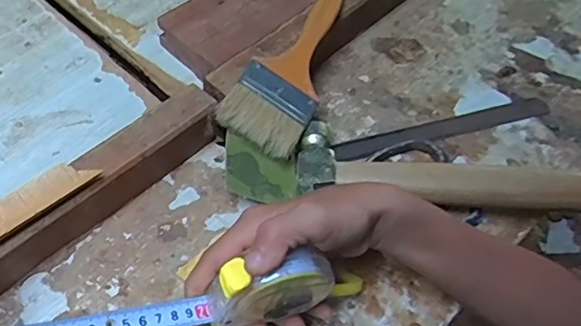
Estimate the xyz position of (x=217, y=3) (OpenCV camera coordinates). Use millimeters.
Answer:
(-77, -163, 552)

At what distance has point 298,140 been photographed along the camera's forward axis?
1.517 ft

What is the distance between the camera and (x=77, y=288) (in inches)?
14.97

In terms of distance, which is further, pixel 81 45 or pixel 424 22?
pixel 424 22

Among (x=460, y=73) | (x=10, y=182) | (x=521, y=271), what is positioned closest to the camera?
(x=521, y=271)

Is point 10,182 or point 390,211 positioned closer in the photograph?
point 390,211

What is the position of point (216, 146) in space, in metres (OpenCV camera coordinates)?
(-0.067, -0.014, 0.475)

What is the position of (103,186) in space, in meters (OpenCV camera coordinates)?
(-0.141, 0.018, 0.388)

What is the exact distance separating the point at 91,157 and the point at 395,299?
253 millimetres

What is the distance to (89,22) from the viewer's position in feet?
1.838

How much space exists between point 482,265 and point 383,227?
76mm

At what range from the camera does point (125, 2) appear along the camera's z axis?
591 millimetres

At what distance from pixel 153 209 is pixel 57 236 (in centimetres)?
8.3

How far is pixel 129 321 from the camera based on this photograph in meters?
0.305

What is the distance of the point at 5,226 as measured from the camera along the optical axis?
33.7 centimetres

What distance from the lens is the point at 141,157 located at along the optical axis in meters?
0.408

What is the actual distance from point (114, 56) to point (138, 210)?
0.631ft

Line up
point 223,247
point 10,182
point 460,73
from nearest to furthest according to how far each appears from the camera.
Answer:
point 223,247, point 10,182, point 460,73

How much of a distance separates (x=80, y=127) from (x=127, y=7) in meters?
0.182

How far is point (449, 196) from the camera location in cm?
44.1

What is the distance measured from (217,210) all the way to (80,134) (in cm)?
14.8

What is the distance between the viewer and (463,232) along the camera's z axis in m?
0.378
